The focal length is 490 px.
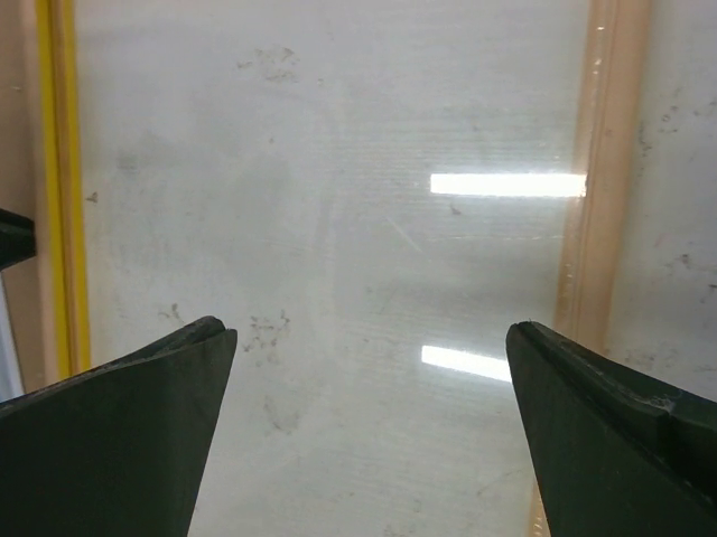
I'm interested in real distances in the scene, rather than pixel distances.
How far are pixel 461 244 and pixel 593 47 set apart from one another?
94 mm

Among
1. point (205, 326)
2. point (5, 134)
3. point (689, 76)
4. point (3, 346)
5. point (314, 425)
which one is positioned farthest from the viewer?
point (3, 346)

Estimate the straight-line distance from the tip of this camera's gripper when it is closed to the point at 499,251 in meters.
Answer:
0.09

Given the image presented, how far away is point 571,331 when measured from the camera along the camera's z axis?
0.667ft

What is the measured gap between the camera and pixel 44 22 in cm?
31.0

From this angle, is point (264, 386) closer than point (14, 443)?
No

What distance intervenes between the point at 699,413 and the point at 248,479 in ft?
0.90

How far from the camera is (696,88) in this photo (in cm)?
17.3

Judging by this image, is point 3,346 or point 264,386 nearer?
point 264,386

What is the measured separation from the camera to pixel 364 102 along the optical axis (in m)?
0.23

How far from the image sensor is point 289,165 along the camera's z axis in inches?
9.91

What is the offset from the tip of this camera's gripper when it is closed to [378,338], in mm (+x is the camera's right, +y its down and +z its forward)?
(7, 17, 94)

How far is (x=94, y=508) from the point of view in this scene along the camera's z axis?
80 mm

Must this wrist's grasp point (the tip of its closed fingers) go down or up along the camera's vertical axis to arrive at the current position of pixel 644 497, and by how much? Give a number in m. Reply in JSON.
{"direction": "down", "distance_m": 0.017}

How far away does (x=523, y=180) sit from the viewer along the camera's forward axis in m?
0.20

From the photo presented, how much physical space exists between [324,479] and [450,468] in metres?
0.07

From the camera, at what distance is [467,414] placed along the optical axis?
0.750 feet

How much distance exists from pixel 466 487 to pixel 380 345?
0.08 m

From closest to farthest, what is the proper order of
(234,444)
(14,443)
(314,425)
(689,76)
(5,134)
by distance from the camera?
(14,443) → (689,76) → (314,425) → (234,444) → (5,134)

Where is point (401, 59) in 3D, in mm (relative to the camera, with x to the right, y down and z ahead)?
(20, -95, 219)

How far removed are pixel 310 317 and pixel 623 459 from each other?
19.3 cm

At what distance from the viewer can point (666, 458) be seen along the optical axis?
6.8cm

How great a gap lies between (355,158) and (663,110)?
5.13 inches

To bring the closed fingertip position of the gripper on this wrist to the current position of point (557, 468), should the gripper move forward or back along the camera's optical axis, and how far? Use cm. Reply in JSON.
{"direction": "back", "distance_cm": 4.1}

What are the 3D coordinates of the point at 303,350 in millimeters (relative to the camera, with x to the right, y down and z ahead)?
(-30, 44, 264)

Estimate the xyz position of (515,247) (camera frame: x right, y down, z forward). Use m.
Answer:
(0.068, -0.009, 0.209)

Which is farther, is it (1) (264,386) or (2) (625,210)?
(1) (264,386)
